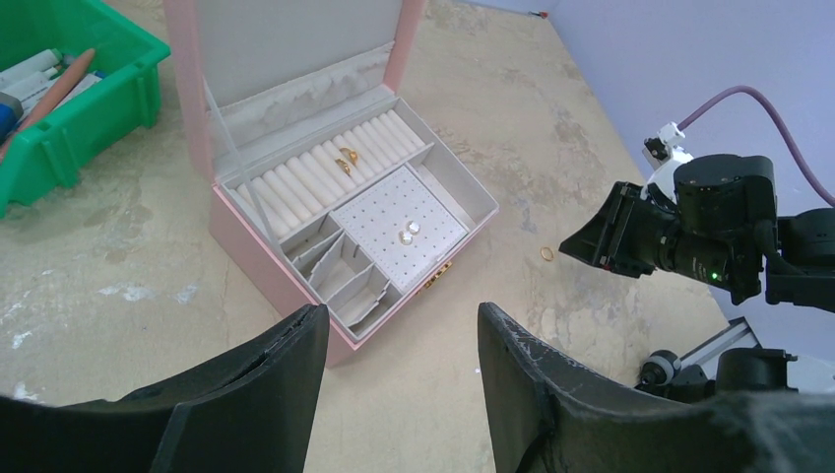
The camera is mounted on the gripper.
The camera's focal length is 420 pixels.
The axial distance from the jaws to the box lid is 0.208 m.
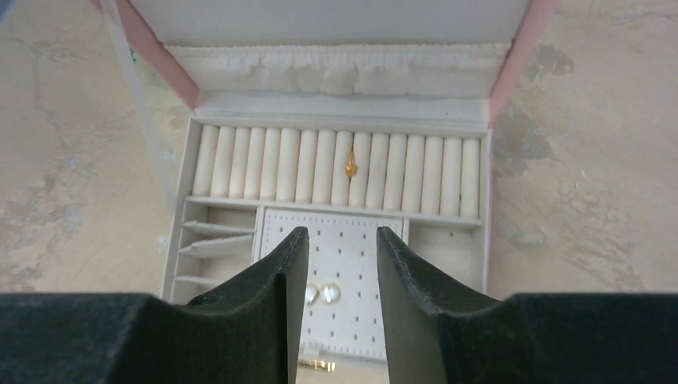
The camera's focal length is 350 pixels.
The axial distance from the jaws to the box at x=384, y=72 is 0.117 m.
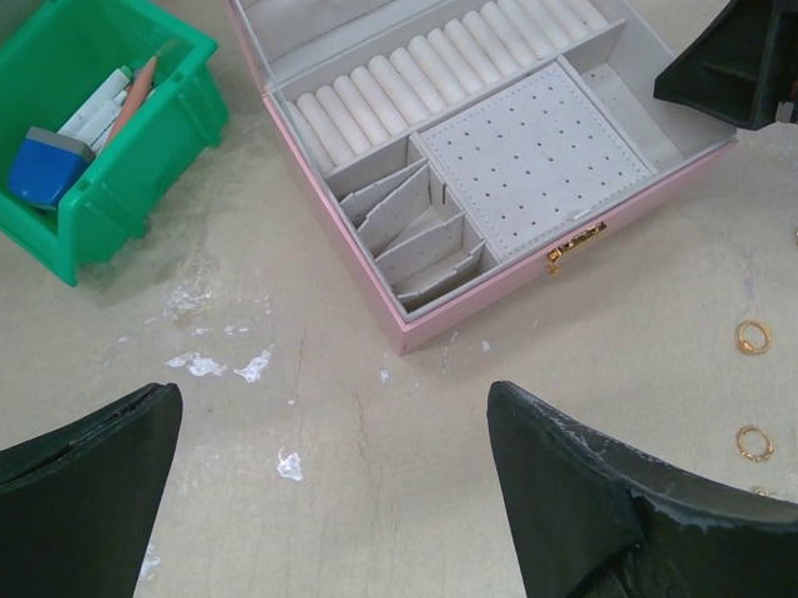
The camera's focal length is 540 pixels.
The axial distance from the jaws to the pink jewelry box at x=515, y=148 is 0.200 m.
